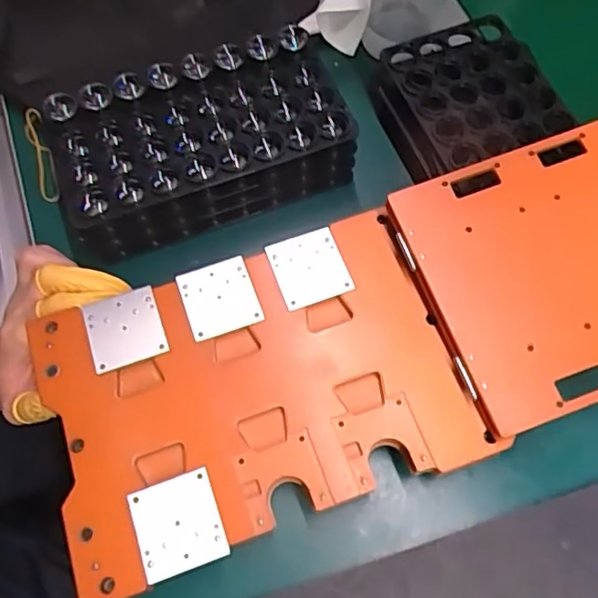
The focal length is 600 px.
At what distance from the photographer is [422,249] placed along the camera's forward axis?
0.368 metres

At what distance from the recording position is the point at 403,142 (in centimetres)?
44.8

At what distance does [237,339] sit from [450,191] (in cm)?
16.2

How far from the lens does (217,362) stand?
1.187 ft

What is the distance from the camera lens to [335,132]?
1.312ft

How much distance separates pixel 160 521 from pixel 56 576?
0.250 m

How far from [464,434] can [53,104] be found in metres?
0.331

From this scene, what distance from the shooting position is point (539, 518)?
34.8 centimetres

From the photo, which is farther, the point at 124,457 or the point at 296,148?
the point at 296,148

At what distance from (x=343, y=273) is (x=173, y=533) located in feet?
0.594

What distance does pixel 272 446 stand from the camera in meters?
0.342

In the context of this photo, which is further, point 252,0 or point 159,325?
point 252,0

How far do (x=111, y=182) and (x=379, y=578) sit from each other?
291 millimetres

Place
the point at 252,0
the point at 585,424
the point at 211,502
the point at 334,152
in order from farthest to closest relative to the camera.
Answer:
1. the point at 252,0
2. the point at 334,152
3. the point at 585,424
4. the point at 211,502

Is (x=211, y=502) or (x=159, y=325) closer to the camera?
(x=211, y=502)

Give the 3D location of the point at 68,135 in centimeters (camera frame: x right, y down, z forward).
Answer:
(-15.2, -10.8, 39.7)

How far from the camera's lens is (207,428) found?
0.346 meters

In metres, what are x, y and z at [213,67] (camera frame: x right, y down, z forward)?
(-0.058, -0.157, 0.407)

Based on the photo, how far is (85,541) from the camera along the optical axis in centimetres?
31.8

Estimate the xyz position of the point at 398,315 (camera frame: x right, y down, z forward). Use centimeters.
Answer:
(6.1, 1.0, 37.1)

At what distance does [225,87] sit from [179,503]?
0.888ft

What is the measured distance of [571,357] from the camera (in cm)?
34.1

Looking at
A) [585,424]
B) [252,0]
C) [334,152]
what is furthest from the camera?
[252,0]
